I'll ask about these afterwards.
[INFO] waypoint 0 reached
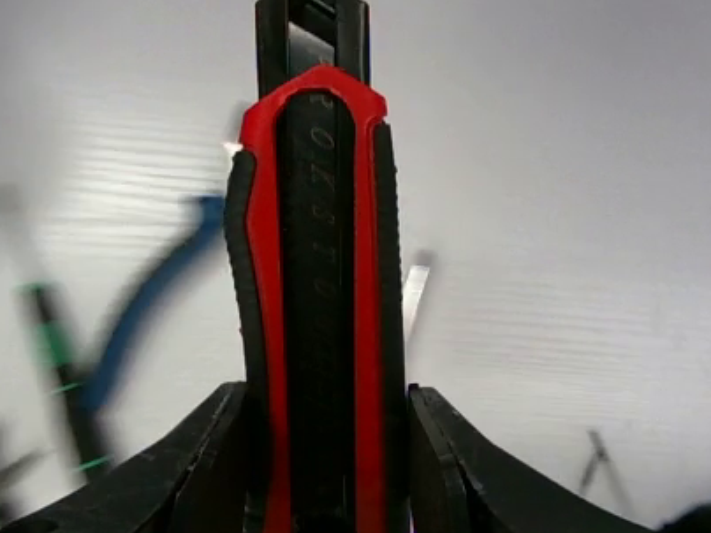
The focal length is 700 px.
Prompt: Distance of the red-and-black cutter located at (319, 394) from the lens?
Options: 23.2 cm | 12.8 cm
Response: 12.8 cm

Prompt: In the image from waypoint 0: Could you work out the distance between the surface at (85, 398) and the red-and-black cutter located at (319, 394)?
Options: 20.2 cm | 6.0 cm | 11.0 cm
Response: 20.2 cm

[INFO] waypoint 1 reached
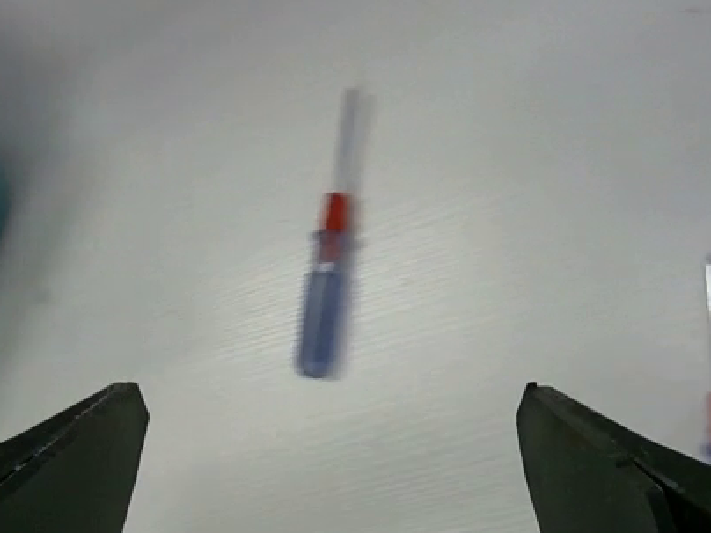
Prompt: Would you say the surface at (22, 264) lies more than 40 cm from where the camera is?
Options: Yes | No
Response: Yes

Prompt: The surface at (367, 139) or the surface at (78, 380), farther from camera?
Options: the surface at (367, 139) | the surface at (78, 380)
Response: the surface at (78, 380)

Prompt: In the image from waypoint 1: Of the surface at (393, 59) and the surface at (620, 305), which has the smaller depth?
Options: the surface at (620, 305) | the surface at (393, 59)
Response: the surface at (620, 305)

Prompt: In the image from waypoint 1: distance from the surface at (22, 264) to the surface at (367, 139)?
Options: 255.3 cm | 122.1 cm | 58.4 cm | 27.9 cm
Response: 27.9 cm

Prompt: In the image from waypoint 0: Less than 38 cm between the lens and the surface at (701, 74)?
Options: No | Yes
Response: Yes

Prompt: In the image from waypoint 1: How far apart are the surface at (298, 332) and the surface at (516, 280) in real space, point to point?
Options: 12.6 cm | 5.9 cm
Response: 12.6 cm

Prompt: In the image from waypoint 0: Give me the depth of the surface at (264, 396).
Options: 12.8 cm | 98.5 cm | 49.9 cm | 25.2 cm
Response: 12.8 cm

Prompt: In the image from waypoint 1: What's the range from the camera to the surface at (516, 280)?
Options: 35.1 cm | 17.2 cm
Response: 35.1 cm

